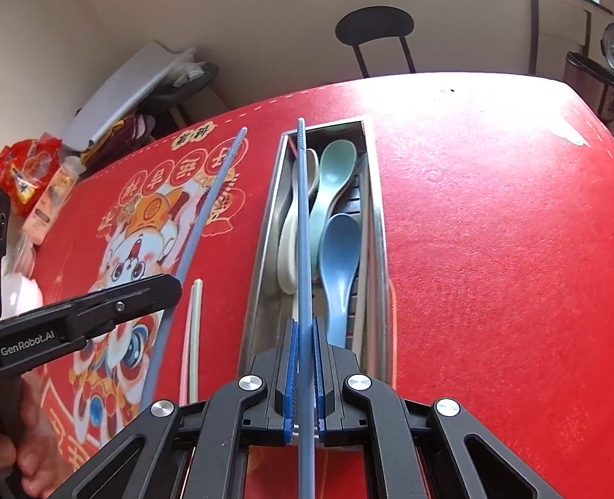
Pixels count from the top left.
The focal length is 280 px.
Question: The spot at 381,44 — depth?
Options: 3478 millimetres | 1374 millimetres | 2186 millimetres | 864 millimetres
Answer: 864 millimetres

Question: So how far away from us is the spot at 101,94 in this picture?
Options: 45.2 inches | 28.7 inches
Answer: 28.7 inches

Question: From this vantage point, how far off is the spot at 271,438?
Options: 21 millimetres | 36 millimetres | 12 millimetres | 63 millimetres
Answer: 63 millimetres

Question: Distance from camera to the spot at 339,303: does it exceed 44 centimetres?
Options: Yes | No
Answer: No

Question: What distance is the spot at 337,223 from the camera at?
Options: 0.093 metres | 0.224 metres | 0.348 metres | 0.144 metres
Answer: 0.224 metres

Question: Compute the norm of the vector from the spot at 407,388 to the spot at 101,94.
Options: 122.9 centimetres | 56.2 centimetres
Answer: 122.9 centimetres

